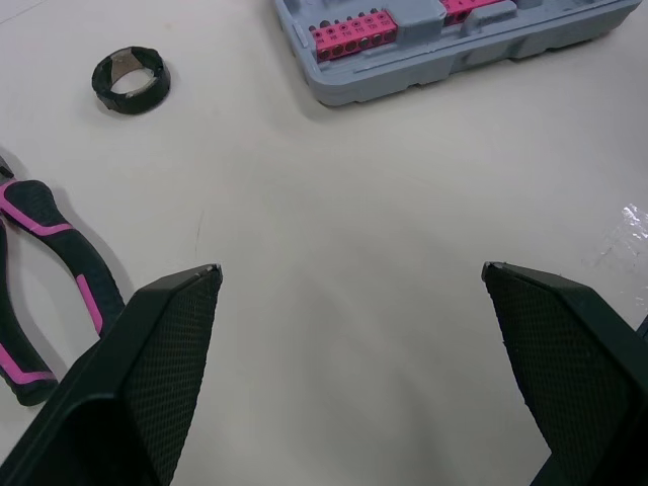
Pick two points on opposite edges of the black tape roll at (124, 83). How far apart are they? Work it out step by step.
Physical size ≈ 4.1 cm
Opposite edges: (98, 97), (164, 64)
Size in pixels = sqrt((164 - 98)^2 + (97 - 64)^2) = 74 px
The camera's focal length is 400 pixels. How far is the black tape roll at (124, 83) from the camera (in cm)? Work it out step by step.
Distance from the camera = focal length * physical size / size in pixels = 400 * 4.1 / 74 = 22.2 cm
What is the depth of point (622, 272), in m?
0.155
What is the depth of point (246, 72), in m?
0.230
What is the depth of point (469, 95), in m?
0.206
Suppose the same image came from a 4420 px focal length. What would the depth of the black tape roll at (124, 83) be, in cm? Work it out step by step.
Distance from the camera = focal length * physical size / size in pixels = 4420 * 4.1 / 74 = 244.9 cm
